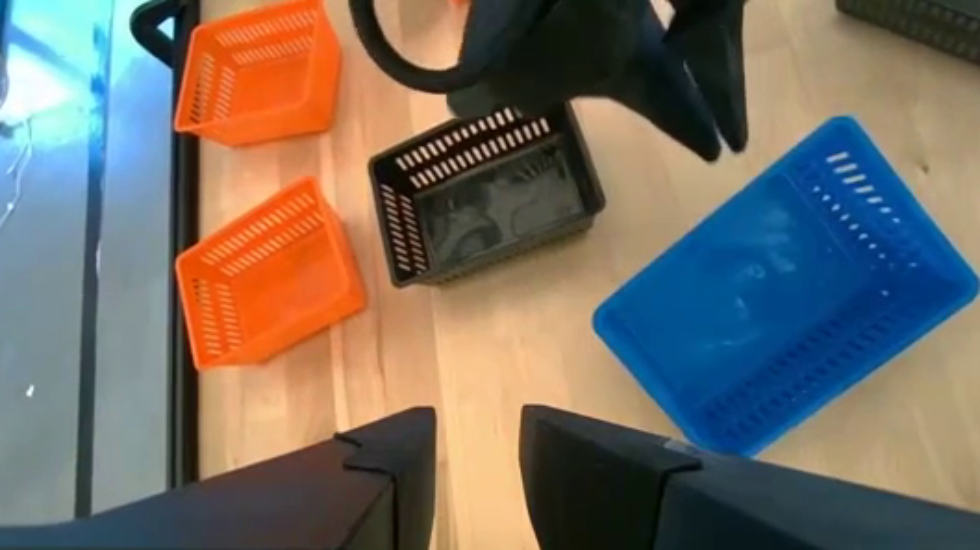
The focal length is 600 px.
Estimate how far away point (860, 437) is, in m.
0.347
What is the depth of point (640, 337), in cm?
40.7
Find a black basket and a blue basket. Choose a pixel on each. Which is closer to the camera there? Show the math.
Black basket: pixel (484, 186), depth ≈ 48.5 cm
Blue basket: pixel (817, 275), depth ≈ 37.4 cm
Comparison: 37.4 < 48.5
Answer: blue basket
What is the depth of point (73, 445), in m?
2.024
